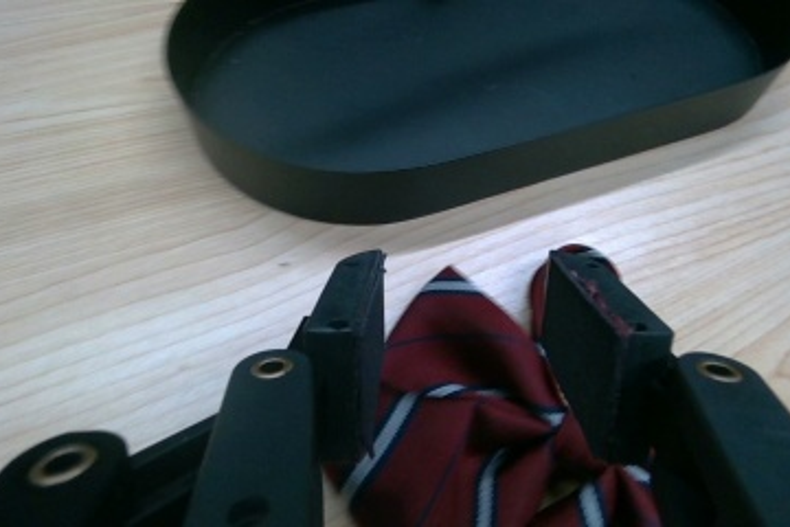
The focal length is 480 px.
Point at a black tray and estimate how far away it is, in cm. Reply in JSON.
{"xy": [389, 108], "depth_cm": 21.4}
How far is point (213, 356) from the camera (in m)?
0.152
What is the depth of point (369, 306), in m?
0.085
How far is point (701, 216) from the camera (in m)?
0.194
